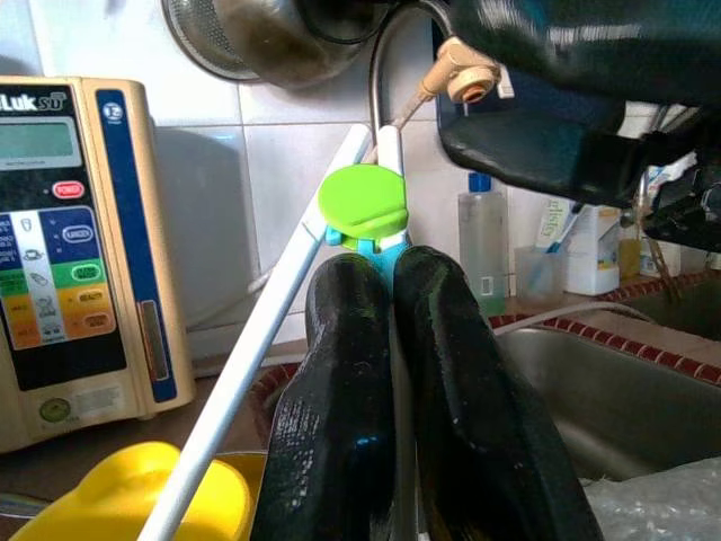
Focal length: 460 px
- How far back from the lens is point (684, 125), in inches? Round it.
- 5 inches.
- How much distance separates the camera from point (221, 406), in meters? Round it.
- 0.10 meters.
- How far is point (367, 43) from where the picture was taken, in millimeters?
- 564 millimeters.
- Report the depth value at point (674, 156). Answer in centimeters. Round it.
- 14 centimeters.
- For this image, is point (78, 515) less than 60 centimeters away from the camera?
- Yes.
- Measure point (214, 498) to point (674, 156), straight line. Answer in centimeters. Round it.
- 26 centimeters.
